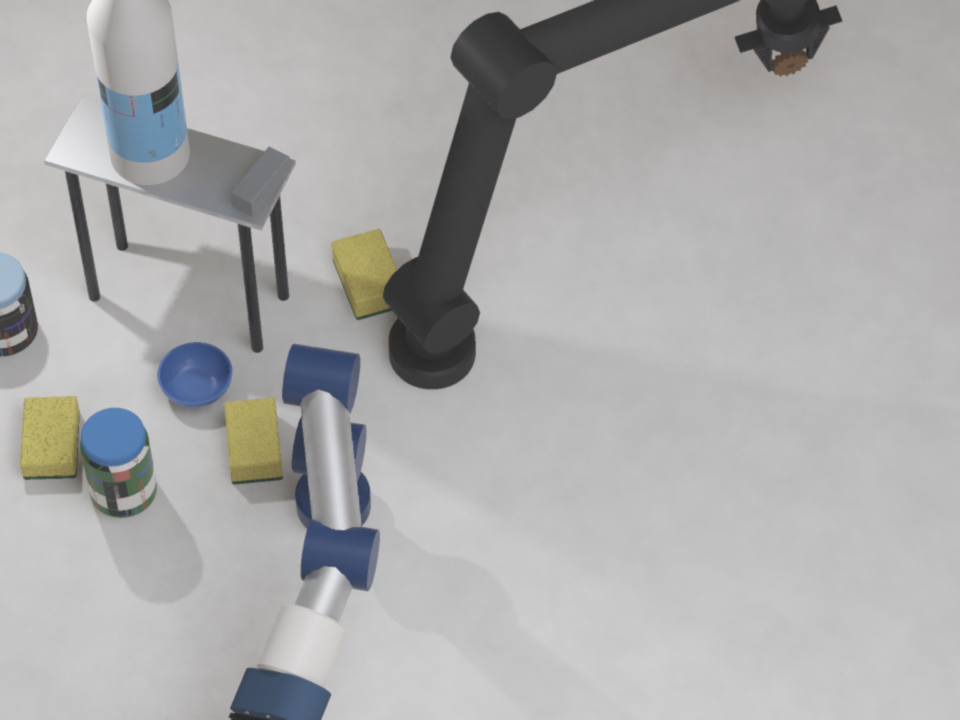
From this vantage point, how far off is the sponge seen at [364, 271]? Reply in plain English.
Answer: Depth: 3.38 m.
distance camera the bowl seen at [194, 374]
Reply in plain English.
Answer: That's 3.34 m.
What distance is there between the gear seen at [789, 63] and the bowl seen at [194, 374]? Reply in plain English.
Answer: 0.78 m
From the camera, how far is the gear seen at [789, 63]? Reply in plain English.
Answer: About 3.38 m from the camera.
Compare the depth of the block seen at [260, 181] and pixel [512, 3]. Which is farther? Reply in plain English.
Answer: The farther one is pixel [512, 3].
Depth estimate for pixel [260, 333], please. Reply in plain English.
Answer: About 3.33 m from the camera.
